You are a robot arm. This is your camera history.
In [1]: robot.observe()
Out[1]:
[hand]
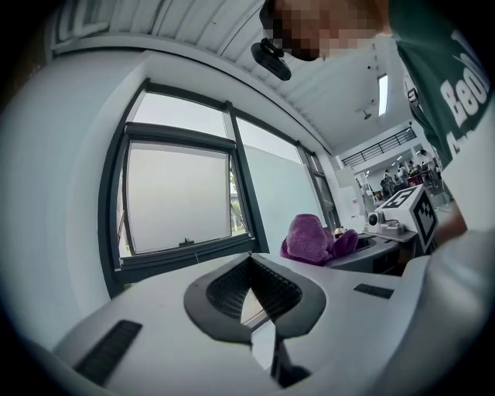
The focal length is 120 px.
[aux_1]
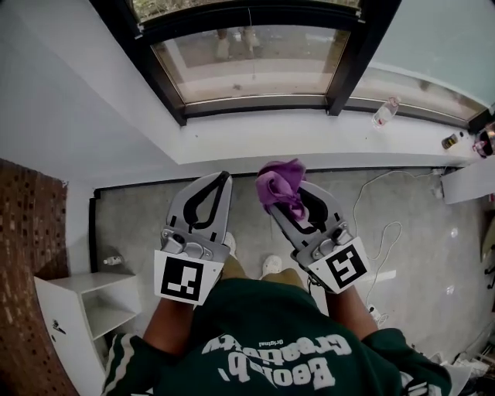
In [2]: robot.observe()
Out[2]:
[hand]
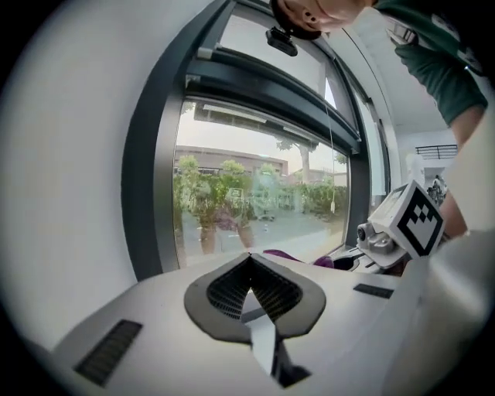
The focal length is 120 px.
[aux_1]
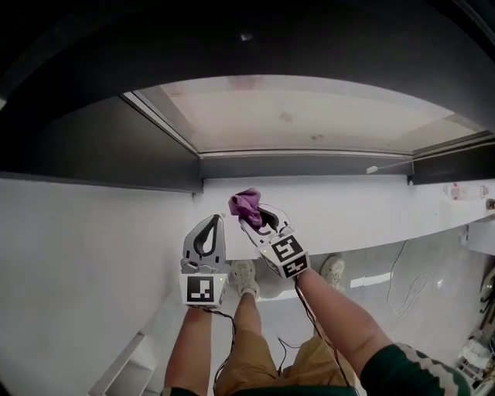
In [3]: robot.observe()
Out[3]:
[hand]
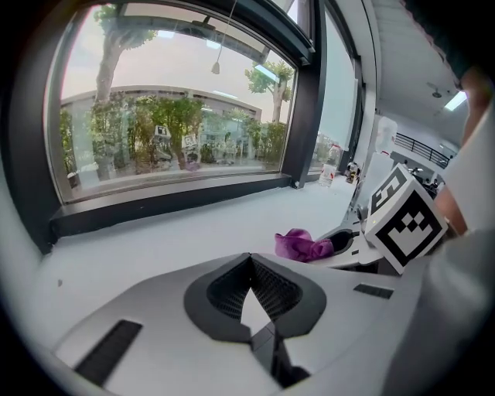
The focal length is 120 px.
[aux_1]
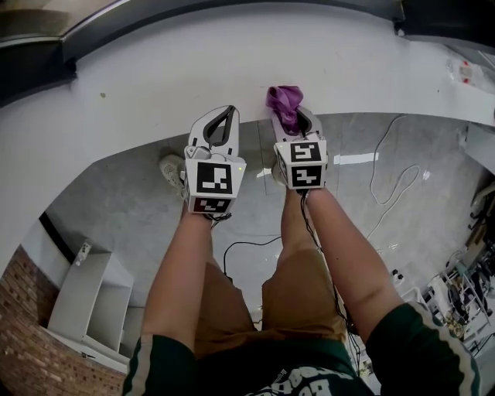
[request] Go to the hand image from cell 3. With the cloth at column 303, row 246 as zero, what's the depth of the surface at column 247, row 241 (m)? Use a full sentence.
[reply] Measured from the camera, the surface at column 247, row 241 sits behind the cloth at column 303, row 246 by 0.075 m.
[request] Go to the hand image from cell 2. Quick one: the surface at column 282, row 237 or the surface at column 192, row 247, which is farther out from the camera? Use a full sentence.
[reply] Of the two, the surface at column 192, row 247 and the surface at column 282, row 237, the farther is the surface at column 282, row 237.
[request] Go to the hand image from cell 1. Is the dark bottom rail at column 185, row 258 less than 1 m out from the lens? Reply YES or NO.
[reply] YES
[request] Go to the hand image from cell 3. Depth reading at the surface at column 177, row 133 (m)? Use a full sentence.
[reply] Measured from the camera, the surface at column 177, row 133 is 0.275 m away.
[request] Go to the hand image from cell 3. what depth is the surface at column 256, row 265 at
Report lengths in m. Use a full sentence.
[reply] The surface at column 256, row 265 lies at roughly 0.089 m from the camera.
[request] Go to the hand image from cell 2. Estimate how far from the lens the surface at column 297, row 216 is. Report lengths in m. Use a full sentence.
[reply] The estimated depth of the surface at column 297, row 216 from the camera is 0.411 m.
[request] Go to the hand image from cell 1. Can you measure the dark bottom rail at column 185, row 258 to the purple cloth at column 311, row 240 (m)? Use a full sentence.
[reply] A string stretched from the dark bottom rail at column 185, row 258 to the purple cloth at column 311, row 240 would measure 0.624 m.
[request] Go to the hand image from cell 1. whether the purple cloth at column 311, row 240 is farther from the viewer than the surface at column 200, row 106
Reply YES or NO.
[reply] NO
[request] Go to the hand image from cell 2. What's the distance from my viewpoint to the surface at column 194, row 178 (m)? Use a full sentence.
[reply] The picture puts the surface at column 194, row 178 at a depth of 0.249 m.
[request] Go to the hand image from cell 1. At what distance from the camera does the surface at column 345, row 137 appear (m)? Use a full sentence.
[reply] The camera's distance to the surface at column 345, row 137 comes out to 2.285 m.
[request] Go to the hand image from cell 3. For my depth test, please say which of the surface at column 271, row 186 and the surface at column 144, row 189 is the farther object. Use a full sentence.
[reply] Between the surface at column 271, row 186 and the surface at column 144, row 189, the object deeper in the scene is the surface at column 271, row 186.
